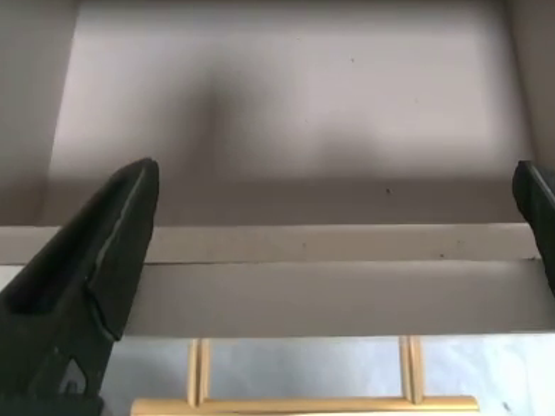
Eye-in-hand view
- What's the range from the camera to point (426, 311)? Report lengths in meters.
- 0.125 m
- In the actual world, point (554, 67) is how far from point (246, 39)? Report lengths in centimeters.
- 20.8 cm
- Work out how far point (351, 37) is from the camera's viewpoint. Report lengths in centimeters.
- 33.2 cm
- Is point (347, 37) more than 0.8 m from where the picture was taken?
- no
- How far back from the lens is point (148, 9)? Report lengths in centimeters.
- 34.0 cm
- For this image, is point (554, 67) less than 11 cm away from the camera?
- no
